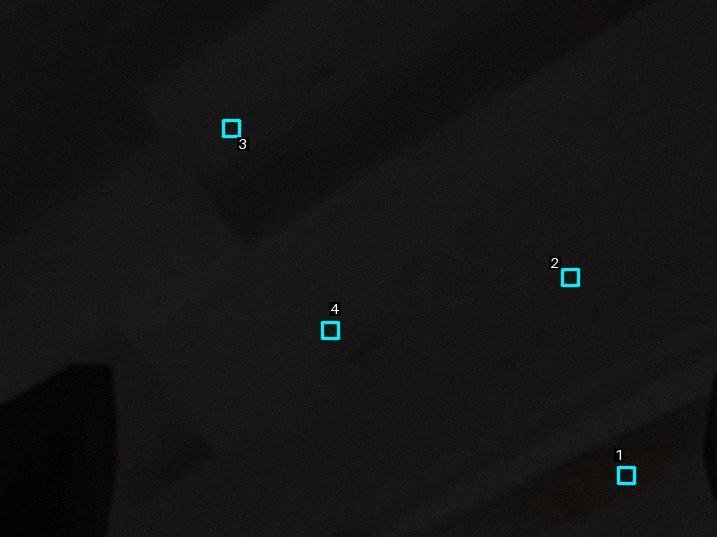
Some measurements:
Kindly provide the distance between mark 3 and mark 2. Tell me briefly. The actual distance between mark 3 and mark 2 is close to 9.4 cm.
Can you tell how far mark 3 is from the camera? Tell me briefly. Measured from the camera, mark 3 is 28.9 cm away.
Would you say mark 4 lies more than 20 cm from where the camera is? Yes.
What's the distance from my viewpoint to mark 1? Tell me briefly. The depth of mark 1 is 31.4 cm.
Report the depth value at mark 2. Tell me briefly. The z-distance from the camera to mark 2 is 29.1 cm.
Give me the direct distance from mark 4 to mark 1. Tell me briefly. Mark 4 and mark 1 sit about 8.9 cm from each other.
